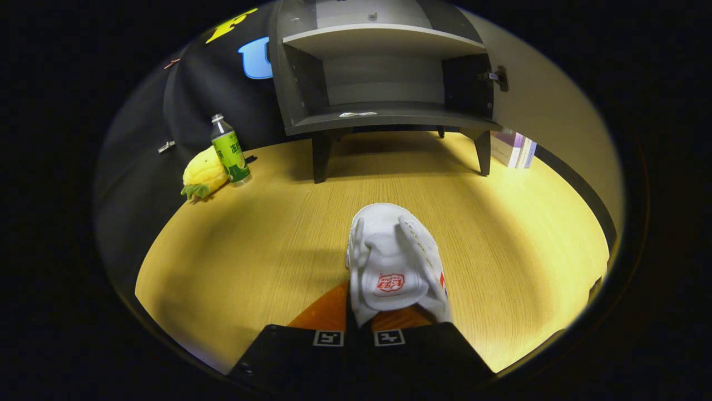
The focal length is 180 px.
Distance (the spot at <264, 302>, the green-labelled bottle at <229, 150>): 0.357 m
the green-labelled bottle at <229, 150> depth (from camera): 0.308 m
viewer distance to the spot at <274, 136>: 0.570 m
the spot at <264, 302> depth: 0.155 m
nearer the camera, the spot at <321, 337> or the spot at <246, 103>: the spot at <321, 337>
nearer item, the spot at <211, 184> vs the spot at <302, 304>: the spot at <302, 304>
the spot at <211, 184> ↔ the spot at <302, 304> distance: 0.415 m
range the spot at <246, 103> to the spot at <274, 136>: 0.193 m
